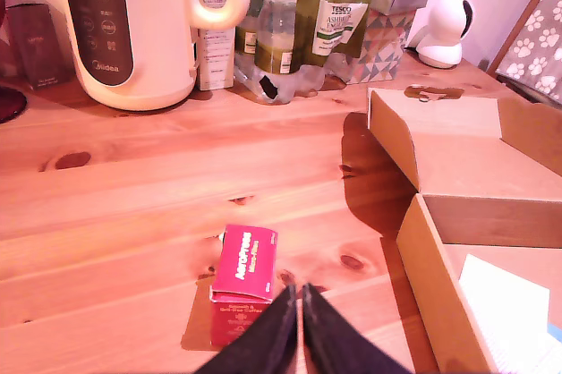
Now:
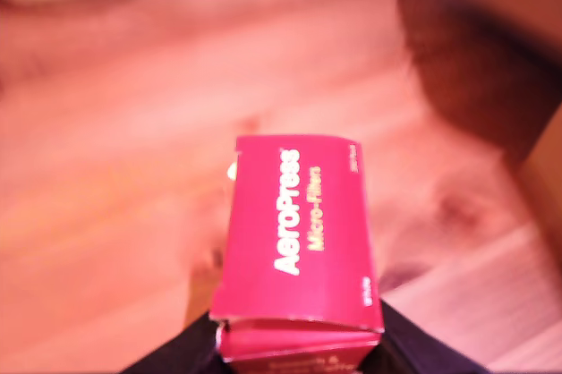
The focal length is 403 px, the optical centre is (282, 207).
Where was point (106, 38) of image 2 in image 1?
[159, 138]
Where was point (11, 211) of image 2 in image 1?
[97, 232]
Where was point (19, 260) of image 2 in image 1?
[101, 258]
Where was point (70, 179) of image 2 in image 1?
[132, 218]
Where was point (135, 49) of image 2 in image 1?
[176, 148]
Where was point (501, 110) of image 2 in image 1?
[387, 211]
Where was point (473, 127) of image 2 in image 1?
[369, 219]
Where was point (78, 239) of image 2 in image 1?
[135, 251]
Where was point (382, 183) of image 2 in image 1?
[310, 243]
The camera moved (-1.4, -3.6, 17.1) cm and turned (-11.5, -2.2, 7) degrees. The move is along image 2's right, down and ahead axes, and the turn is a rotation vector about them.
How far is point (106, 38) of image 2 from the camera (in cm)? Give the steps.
In image 1: (159, 138)
Lens distortion: small
Corrected for the turn = (159, 138) rotated by (11.5, 2.2, -7) degrees = (157, 68)
Parallax in x = 157 - 106 = 51 px
Pixels from centre = 157 - 282 = -125 px
Depth = (focal length * move right - pixels from centre * move ahead) / parallax = (403 * (-1.4) - (-125) * 17.1) / 51 = (-564.2 - (-2137.5)) / 51 = 1573.3 / 51 = 30.8 cm
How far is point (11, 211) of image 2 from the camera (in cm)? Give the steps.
In image 1: (97, 232)
Lens distortion: small
Corrected for the turn = (97, 232) rotated by (11.5, 2.2, -7) degrees = (114, 172)
Parallax in x = 114 - 11 = 103 px
Pixels from centre = 114 - 282 = -168 px
Depth = (focal length * move right - pixels from centre * move ahead) / parallax = (403 * (-1.4) - (-168) * 17.1) / 103 = (-564.2 - (-2872.8)) / 103 = 2308.6 / 103 = 22.4 cm
